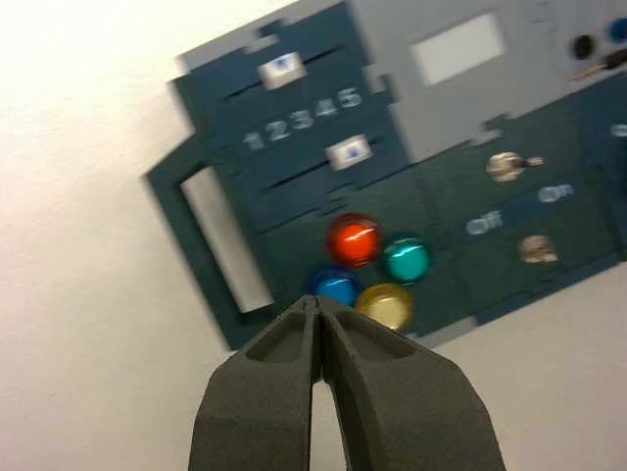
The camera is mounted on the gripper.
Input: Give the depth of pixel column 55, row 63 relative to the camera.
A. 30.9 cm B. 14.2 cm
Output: A. 30.9 cm
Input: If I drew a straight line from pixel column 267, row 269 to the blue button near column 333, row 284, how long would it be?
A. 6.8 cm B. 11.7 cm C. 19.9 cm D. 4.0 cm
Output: D. 4.0 cm
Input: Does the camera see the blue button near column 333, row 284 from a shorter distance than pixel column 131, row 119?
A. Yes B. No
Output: A. Yes
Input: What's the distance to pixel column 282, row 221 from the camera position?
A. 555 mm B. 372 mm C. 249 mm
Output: C. 249 mm
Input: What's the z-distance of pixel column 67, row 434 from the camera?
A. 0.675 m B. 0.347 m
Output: B. 0.347 m
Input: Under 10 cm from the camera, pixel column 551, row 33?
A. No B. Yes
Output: A. No
